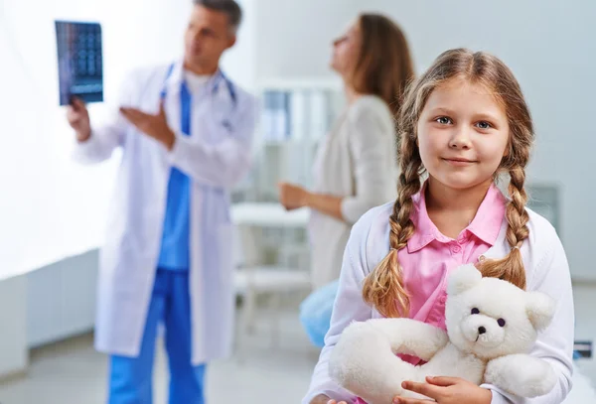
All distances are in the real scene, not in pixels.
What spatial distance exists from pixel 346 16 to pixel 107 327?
148 inches

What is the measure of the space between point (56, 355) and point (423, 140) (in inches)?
131

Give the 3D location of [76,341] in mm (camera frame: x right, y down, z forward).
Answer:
(-1019, 645, 4375)

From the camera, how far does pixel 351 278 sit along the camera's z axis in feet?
3.76

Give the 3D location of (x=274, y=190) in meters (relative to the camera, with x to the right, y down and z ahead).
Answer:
(-0.13, -0.07, 5.20)

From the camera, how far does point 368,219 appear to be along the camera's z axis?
1.18 metres

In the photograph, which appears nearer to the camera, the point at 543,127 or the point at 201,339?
the point at 201,339

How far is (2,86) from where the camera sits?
84.5 inches

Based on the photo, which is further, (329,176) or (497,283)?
(329,176)

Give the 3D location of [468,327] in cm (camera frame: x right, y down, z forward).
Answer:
(18, 13, 100)

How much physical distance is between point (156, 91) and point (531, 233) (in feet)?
5.62

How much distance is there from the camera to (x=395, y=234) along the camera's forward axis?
3.73 feet

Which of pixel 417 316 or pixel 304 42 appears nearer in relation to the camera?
pixel 417 316

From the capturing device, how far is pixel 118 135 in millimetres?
2627

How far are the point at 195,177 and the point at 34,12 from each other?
2.01 ft

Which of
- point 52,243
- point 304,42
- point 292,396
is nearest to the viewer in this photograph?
point 52,243

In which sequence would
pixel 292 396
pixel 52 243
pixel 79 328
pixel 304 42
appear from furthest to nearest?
pixel 304 42 → pixel 79 328 → pixel 292 396 → pixel 52 243

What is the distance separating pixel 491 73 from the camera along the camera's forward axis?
1.11 m

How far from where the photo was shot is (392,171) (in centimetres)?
246

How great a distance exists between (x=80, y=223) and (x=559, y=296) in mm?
1832

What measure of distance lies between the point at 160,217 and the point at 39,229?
335mm

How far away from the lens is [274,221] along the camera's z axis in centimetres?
431

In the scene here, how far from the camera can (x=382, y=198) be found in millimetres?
2357
